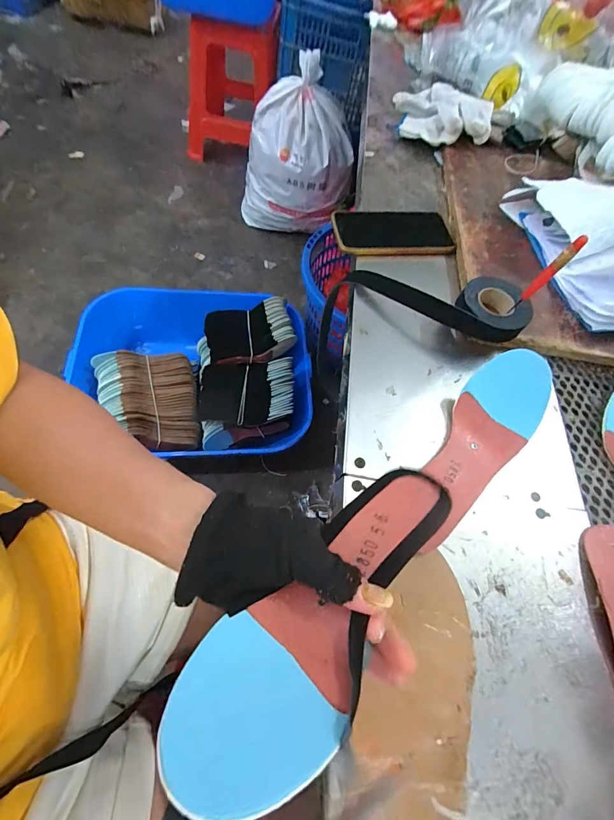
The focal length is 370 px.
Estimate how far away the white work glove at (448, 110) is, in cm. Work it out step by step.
Edge pixels: (394, 109), (493, 105)
Physical size ≈ 16.5 cm
Apparent size = √((493 − 394)² + (109 − 105)²) = 99 px
Distance = focal length × physical size / apparent size = 370 × 16.5 / 99 = 61.7 cm
